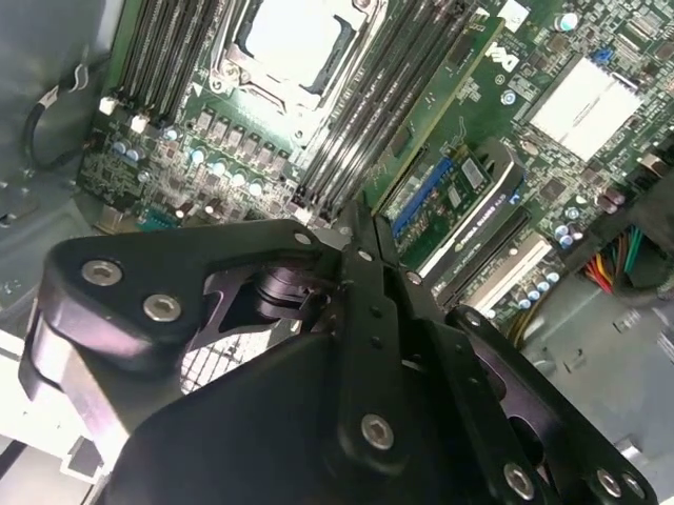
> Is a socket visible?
Yep
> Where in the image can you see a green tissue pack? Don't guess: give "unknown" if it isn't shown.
unknown
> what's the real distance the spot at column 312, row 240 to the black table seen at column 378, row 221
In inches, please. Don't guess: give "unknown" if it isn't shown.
unknown
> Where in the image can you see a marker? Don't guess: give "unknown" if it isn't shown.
unknown
